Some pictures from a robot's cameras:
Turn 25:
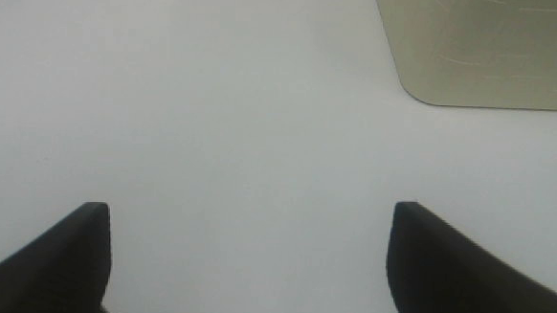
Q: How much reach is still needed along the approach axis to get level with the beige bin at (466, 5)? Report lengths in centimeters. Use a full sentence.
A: To be level with the beige bin at (466, 5), the gripper must still advance 27.4 cm.
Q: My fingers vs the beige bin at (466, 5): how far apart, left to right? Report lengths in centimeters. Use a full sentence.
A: Relative to the jaws, the side-to-side position of the beige bin at (466, 5) is 17.2 cm right.
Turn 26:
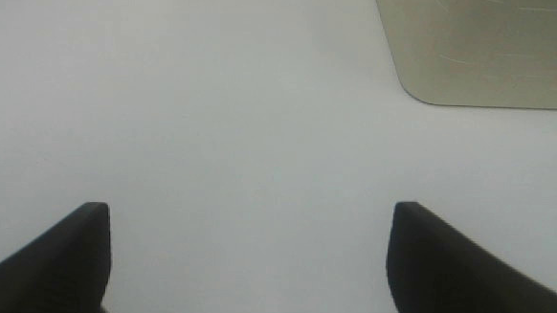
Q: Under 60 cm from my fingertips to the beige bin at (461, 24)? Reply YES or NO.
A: YES
